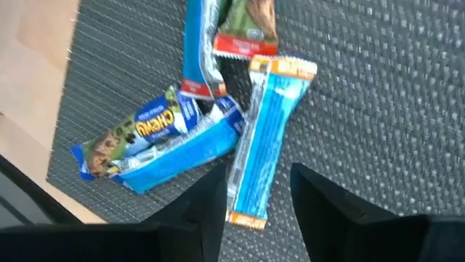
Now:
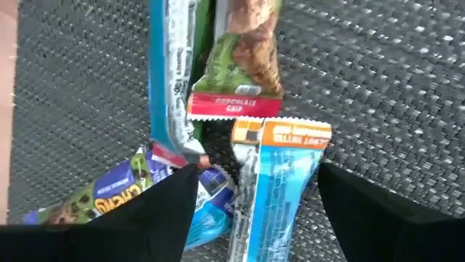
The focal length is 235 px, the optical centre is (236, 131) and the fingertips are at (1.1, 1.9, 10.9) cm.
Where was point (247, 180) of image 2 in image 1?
[257, 94]
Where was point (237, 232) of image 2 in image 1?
[244, 136]
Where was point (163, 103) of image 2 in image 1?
[197, 42]
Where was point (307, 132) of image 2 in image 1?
[300, 67]
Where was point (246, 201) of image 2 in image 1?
[253, 112]
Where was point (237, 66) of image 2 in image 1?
[249, 15]
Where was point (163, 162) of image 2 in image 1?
[189, 95]
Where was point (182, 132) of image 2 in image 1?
[208, 62]
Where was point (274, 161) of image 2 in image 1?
[276, 83]
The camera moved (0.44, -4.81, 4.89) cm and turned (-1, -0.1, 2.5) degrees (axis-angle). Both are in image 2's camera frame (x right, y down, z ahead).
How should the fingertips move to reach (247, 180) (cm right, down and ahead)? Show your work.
Same point in image 1: (257, 94)
Lens distortion: small
Without the rotation = (257, 94) rotated by (1, 0.1, -2.5) degrees = (256, 89)
Disparity in y = 89 − 180 = -91 px
Pixels from centre = 89 − 131 = -42 px
Depth = (focal length × move down − pixels from centre × move ahead) / disparity = (235 × (-4.81) − (-42) × 4.89) / (-91) = (-1130.35 − (-205.38)) / (-91) = -924.97 / (-91) = 10.2 cm
Right of the camera = (x − centre x) × depth / focal length = (247 − 236) × 10.2 / 235 = 0.5 cm
Down from the camera = (y − centre y) × depth / focal length = (180 − 131) × 10.2 / 235 = 2.1 cm
From the fingertips = (right, down, depth) − fingertips = (0.5, 2.1, 10.2) − (1.1, 1.9, 10.9) = (-0.6, 0.2, -0.7) cm
Between the fingers? yes
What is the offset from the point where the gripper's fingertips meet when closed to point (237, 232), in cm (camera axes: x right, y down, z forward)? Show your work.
Same point in image 1: (244, 136)
Lens distortion: small
Without the rotation = (244, 136) rotated by (1, 0.1, -2.5) degrees = (245, 132)
Disparity in y = 132 − 232 = -100 px
Pixels from centre = 132 − 131 = 1 px
Depth = (focal length × move down − pixels from centre × move ahead) / disparity = (235 × (-4.81) − 1 × 4.89) / (-100) = (-1130.35 − 4.89) / (-100) = -1135.24 / (-100) = 11.4 cm
Right of the camera = (x − centre x) × depth / focal length = (237 − 236) × 11.4 / 235 = 0.0 cm
Down from the camera = (y − centre y) × depth / focal length = (232 − 131) × 11.4 / 235 = 4.9 cm
From the fingertips = (right, down, depth) − fingertips = (0.0, 4.9, 11.4) − (1.1, 1.9, 10.9) = (-1.1, 3.0, 0.5) cm
Between the fingers? no
